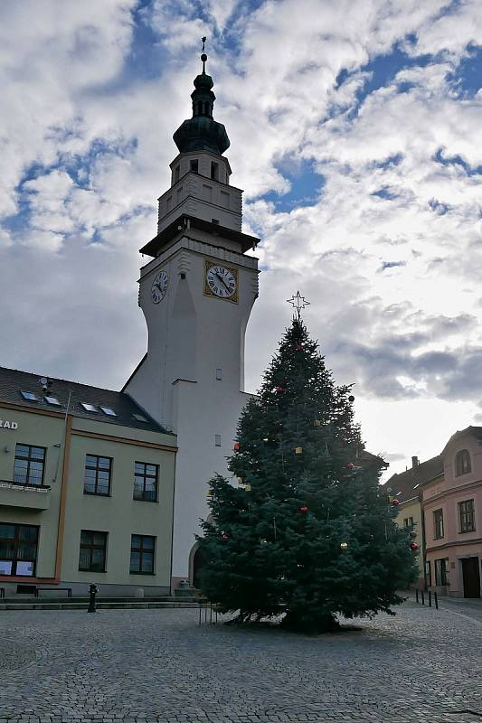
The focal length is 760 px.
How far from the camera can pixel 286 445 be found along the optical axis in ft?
62.4

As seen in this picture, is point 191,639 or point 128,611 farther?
point 128,611

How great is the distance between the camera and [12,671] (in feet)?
36.1

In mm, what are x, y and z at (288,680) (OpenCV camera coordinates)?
(682, 4635, 10953)

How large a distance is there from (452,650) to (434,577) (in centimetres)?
3121

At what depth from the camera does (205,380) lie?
1565 inches

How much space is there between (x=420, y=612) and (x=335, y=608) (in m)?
9.96

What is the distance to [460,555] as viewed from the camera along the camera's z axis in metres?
39.3

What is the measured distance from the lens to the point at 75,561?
3189cm

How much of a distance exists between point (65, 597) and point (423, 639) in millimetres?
16224

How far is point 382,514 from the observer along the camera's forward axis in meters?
17.6

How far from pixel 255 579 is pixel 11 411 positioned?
57.2 feet

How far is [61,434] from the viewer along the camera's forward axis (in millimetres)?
32688

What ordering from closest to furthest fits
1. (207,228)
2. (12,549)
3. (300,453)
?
(300,453) → (12,549) → (207,228)

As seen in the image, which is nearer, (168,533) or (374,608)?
(374,608)

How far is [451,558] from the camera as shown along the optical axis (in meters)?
40.4

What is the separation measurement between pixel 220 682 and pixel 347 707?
2.07 metres

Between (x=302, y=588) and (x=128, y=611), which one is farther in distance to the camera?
(x=128, y=611)

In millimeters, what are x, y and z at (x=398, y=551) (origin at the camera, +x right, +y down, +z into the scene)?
(3518, 4257, 16891)

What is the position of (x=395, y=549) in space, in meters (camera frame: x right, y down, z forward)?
(3.44, 4.18, 16.81)

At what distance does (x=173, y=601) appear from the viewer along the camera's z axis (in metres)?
29.8

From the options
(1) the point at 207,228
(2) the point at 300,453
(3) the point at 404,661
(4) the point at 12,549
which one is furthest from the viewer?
(1) the point at 207,228

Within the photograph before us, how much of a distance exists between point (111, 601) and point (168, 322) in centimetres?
1707
